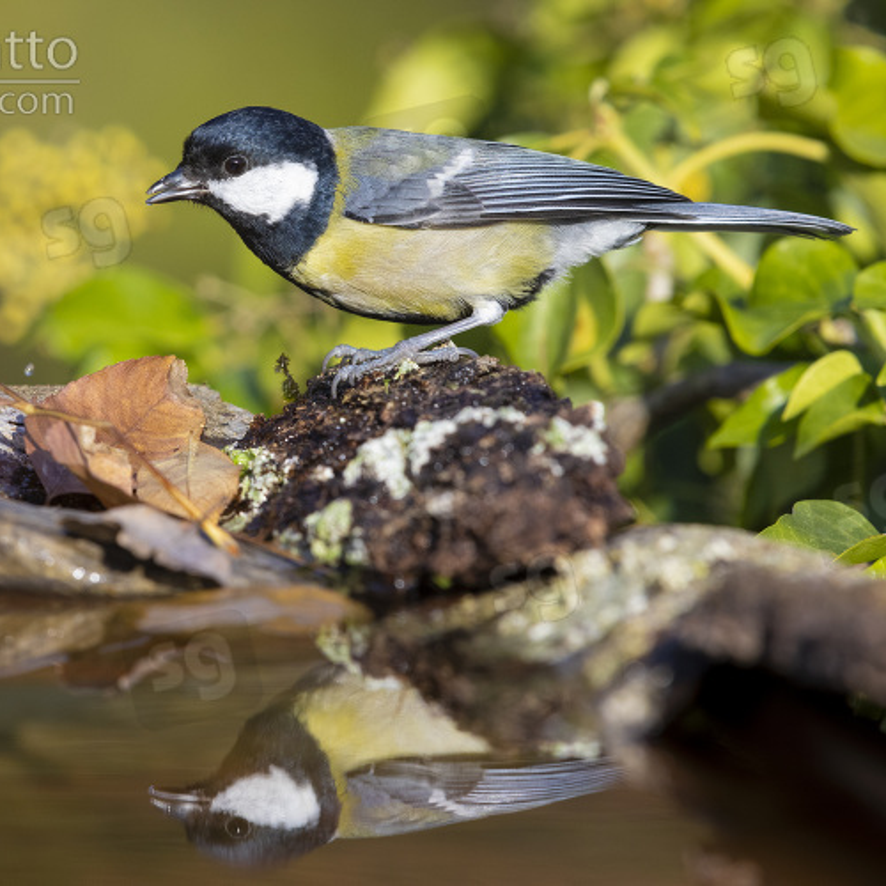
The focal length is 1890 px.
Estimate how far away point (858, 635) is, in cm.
24.8
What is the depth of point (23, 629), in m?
0.29
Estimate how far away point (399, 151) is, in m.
0.43
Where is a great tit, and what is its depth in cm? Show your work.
Position in the image: (424, 220)
Edges: (147, 199), (849, 231)
Size in the image = sqrt((849 - 147)**2 + (231 - 199)**2) = 703 px
True size ~ 15.3 cm
Depth = focal length * true size / size in the image = 1890 * 15.3 / 703 = 41.1 cm
